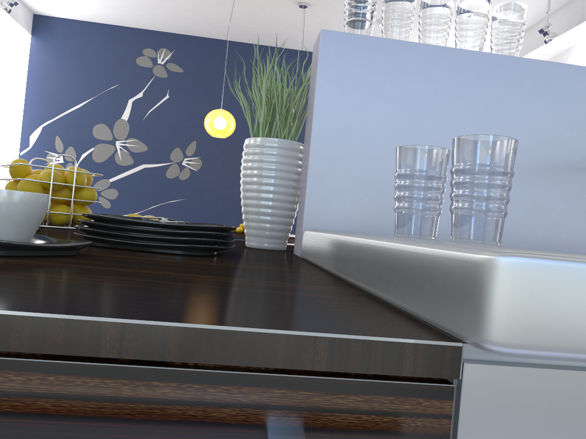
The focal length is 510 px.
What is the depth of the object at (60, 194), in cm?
124.7
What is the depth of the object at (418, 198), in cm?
67.8
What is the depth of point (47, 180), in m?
1.179
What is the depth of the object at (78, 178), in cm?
124.1
